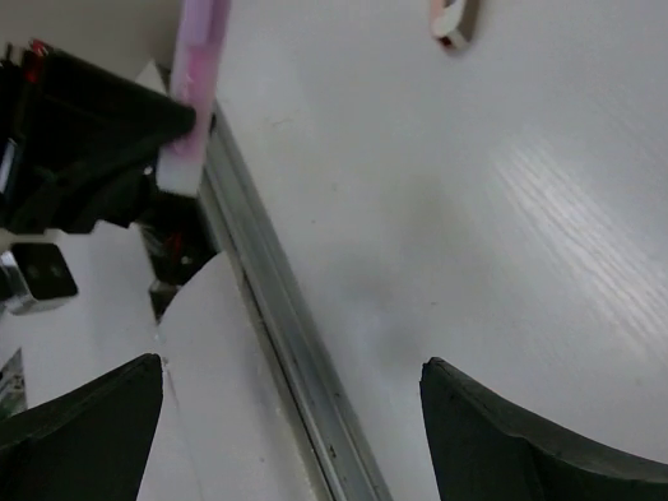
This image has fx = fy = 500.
Prompt: By how much should the gripper move forward to bring its tips level with the lilac pen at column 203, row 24 (inches)? A rough figure will do. Write numbers in words.
Response: Seven inches.

Prompt: Please say if the lilac pen is on the left or right of the tool.
Response: Left.

